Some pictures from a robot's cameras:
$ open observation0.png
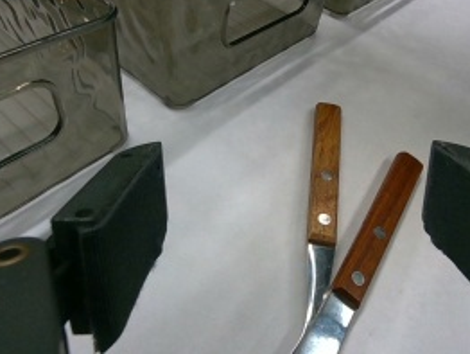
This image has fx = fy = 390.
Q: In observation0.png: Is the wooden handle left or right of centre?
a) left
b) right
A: b)
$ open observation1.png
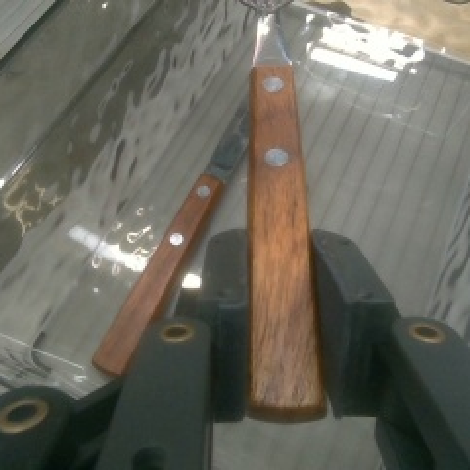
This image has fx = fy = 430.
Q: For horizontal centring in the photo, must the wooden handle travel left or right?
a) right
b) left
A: a)
